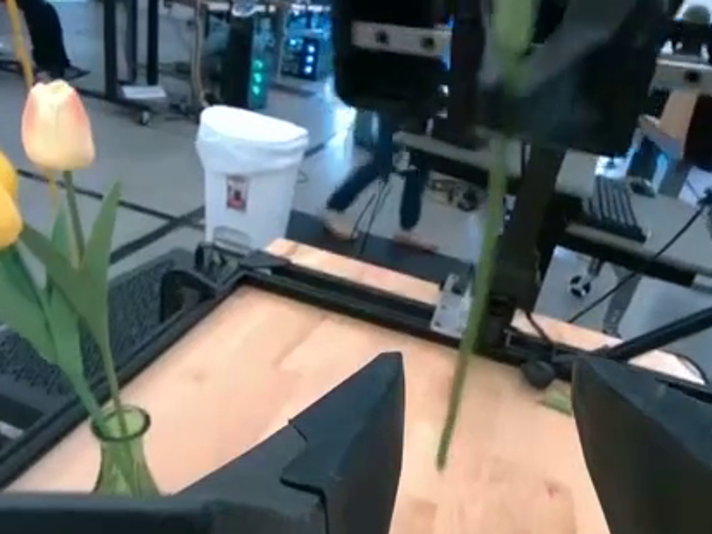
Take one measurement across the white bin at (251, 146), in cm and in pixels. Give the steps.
Real size ≈ 40.8 cm
Opposite edges: (204, 171), (293, 192)
Size in the image = sqrt((293 - 204)^2 + (192 - 171)^2) = 91 px
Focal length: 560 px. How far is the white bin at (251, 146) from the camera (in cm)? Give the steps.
Depth = focal length * real size / size in the image = 560 * 40.8 / 91 = 251.1 cm
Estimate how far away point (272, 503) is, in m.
0.056
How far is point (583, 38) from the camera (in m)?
0.168
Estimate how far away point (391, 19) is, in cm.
22.1
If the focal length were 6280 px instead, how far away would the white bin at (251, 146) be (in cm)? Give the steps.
Depth = focal length * real size / size in the image = 6280 * 40.8 / 91 = 2815.6 cm
